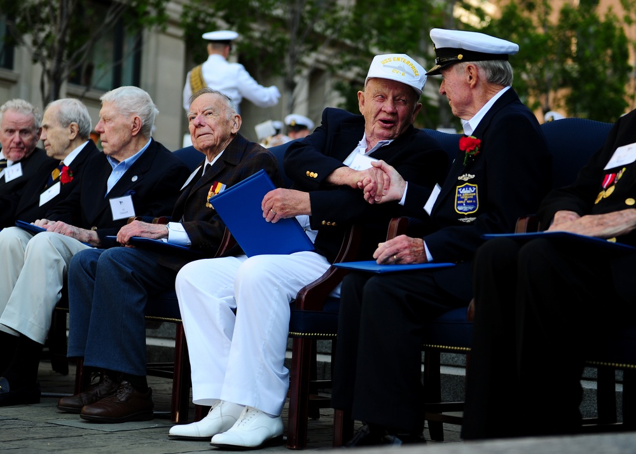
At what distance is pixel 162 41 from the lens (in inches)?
1666

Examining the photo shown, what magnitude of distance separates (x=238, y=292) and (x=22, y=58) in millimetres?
28492

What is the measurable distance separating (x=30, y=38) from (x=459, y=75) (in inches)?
951

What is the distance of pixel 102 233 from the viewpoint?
35.6 ft

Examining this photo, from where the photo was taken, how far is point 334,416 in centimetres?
754

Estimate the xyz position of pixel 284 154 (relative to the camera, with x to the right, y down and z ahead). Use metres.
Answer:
(-0.18, -0.38, 9.75)

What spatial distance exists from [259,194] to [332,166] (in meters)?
0.41

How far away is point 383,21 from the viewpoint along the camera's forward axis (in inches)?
1502

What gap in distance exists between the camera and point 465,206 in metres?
7.86

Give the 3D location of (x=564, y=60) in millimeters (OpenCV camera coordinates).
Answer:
(6503, -4388, 48719)

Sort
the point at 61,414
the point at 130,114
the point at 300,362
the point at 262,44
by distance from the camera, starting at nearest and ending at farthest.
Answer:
the point at 300,362 < the point at 61,414 < the point at 130,114 < the point at 262,44

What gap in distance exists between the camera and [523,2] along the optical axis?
49375mm

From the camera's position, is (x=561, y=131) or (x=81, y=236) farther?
(x=81, y=236)

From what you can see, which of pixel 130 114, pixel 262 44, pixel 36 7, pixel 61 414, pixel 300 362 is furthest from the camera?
pixel 262 44

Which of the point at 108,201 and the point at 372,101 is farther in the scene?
the point at 108,201

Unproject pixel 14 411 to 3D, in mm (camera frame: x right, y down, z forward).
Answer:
(-1599, 971, 9742)

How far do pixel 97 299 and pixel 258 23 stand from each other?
1056 inches

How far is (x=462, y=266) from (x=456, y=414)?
319cm

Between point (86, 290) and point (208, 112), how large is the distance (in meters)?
1.24

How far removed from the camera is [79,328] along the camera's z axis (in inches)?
384

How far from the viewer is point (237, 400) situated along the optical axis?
788 centimetres

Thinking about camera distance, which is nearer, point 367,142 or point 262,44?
point 367,142

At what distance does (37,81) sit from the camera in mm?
36312
